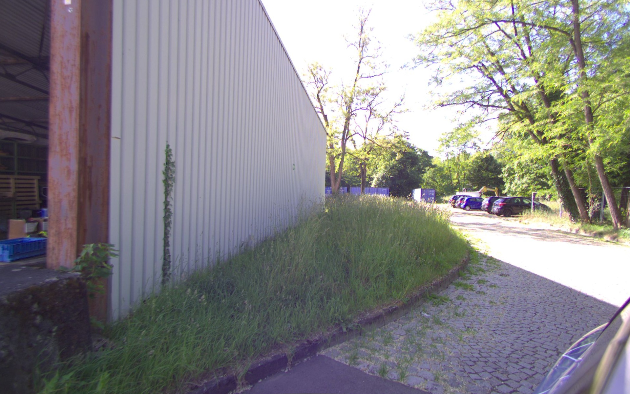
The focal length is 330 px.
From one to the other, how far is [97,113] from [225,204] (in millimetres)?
2757

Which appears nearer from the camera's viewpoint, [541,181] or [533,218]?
[533,218]

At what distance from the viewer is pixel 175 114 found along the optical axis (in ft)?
13.5

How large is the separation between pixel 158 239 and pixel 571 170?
22435 mm

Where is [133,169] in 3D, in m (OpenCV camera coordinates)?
(-1.88, -0.24, 3.44)

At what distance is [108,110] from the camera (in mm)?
3075

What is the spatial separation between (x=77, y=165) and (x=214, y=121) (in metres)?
2.46

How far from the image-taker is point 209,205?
505cm

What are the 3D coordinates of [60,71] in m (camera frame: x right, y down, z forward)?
(-2.14, -1.00, 2.78)

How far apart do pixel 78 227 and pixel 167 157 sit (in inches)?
55.6

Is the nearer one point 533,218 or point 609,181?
point 609,181

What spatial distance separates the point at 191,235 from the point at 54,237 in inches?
72.3

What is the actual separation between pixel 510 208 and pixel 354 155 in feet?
44.4

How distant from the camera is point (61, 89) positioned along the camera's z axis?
9.11ft

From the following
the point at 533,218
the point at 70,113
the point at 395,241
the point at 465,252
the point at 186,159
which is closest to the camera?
the point at 70,113

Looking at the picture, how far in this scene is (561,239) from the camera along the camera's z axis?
12108 millimetres

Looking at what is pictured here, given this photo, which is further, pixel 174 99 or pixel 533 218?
pixel 533 218

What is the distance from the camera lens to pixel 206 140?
16.0ft

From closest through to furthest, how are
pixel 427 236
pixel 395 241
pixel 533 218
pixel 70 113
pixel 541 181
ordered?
1. pixel 70 113
2. pixel 395 241
3. pixel 427 236
4. pixel 533 218
5. pixel 541 181

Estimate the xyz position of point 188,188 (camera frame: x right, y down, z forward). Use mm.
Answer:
(-1669, -61, 4445)

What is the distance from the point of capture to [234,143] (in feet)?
19.2

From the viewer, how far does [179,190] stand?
4.25 meters

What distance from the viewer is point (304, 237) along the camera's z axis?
18.2 feet
